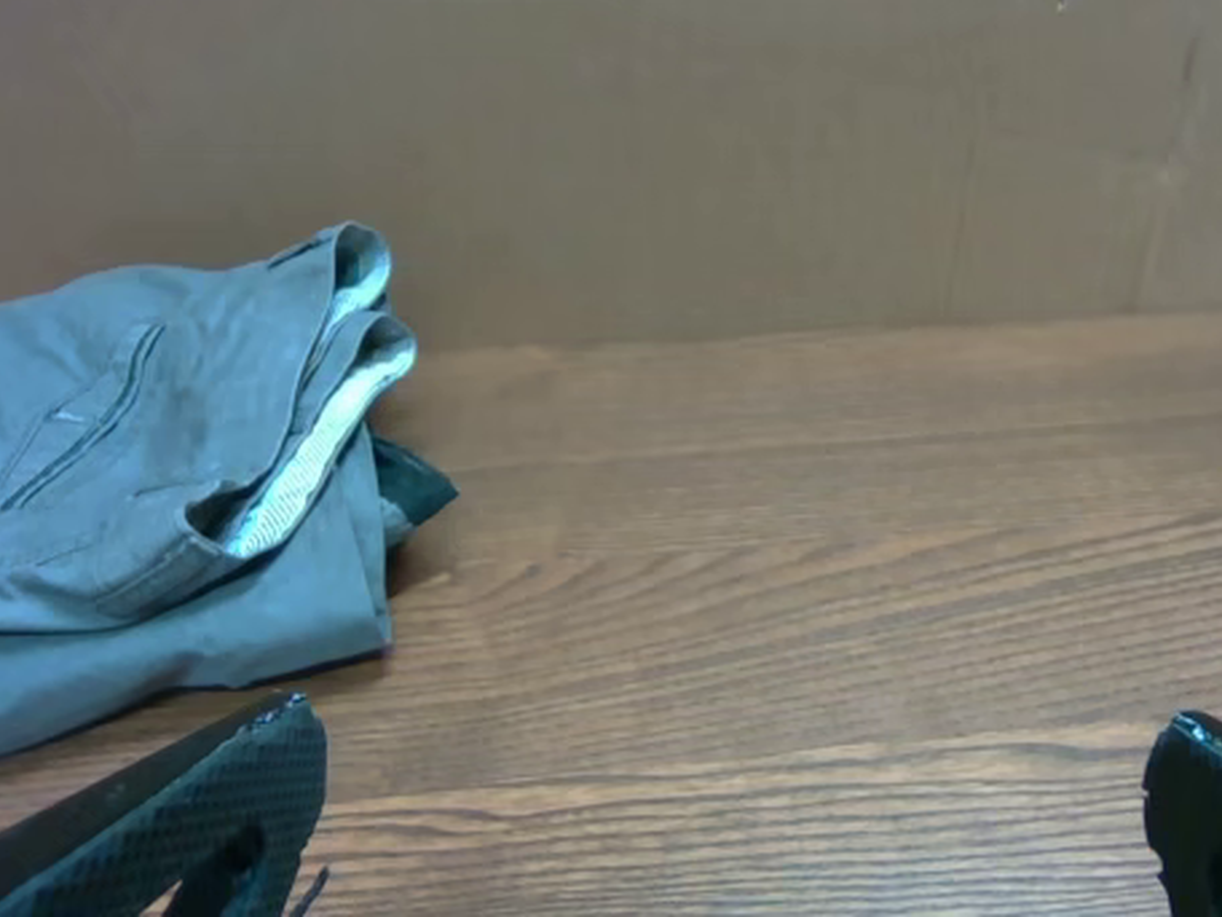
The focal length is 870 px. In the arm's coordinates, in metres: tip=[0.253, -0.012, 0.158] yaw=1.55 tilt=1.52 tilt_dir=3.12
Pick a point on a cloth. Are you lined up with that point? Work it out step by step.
Cloth: pixel (135, 505)
Going straight down, the gripper lands: below the picture
Error right in the picture ≈ -0.225 m
Error up in the picture ≈ 0.197 m
Picture right, in the arm's axes = (cos(yaw), sin(yaw)) = (cos(1.55), sin(1.55)) = (0.021, 1.000)
Picture up, in the arm's axes = (-sin(yaw), cos(yaw)) = (-1.000, 0.021)
Move = error right * picture right + error up * picture up = -0.225 * (0.021, 1.000) + 0.197 * (-1.000, 0.021) = (-0.202, -0.221) m
New position = tip + move = (0.253, -0.012) + (-0.202, -0.221) = (0.051, -0.233) m
Length of the move = sqrt((-0.202)^2 + (-0.221)^2) = 0.299 m
Lined up (within 0.02 m)? 0.299 >= 0.02, so no
